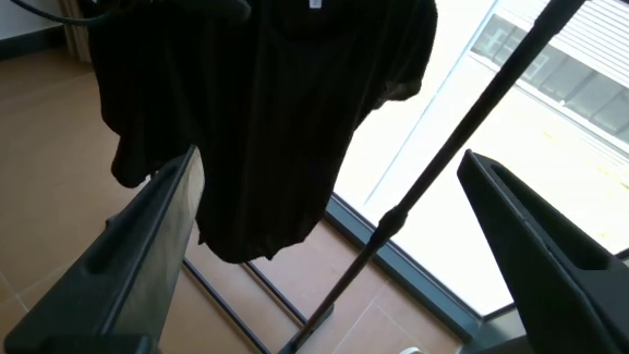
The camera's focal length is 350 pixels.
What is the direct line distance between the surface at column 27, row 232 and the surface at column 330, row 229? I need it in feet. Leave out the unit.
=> 3.6
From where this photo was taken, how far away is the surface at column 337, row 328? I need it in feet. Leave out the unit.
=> 4.1
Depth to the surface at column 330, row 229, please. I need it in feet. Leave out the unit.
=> 5.0
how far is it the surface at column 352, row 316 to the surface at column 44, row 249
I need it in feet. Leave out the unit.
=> 3.6
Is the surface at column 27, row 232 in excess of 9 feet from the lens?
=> nope
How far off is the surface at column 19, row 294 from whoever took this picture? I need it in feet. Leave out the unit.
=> 3.4
